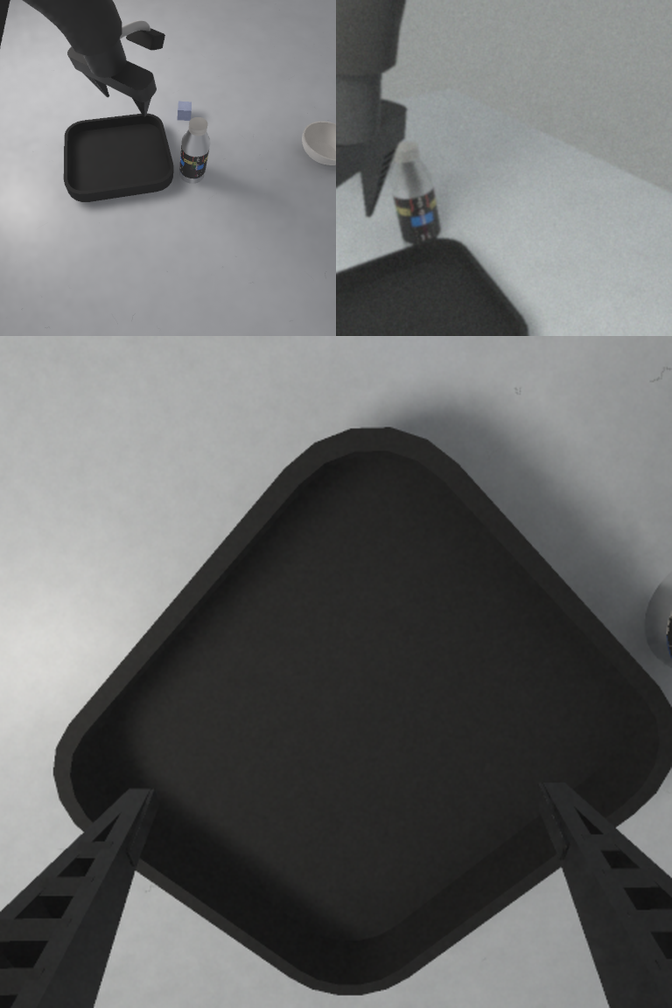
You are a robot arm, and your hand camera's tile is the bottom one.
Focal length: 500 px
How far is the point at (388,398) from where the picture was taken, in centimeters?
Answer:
roughly 17.3 cm
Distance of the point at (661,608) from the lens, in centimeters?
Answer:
roughly 18.6 cm
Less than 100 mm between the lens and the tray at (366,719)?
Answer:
no
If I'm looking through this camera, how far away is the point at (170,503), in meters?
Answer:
roughly 0.187 m
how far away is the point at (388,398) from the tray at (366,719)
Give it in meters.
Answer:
roughly 0.122 m
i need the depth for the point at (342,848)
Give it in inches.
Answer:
roughly 9.2 in
